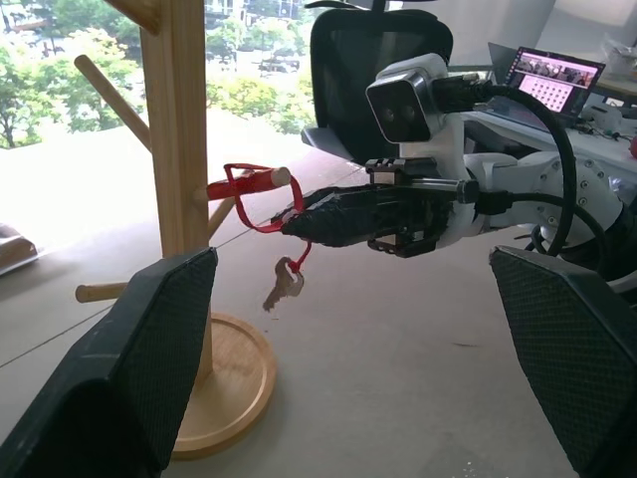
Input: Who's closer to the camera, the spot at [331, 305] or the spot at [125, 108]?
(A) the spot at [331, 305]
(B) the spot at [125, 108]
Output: B
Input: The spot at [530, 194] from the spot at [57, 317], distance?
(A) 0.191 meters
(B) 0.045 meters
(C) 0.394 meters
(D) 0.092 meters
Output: C
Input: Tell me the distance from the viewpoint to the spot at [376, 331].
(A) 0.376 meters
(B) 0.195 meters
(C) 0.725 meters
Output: A
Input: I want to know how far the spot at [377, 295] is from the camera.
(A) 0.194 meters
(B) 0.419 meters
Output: B
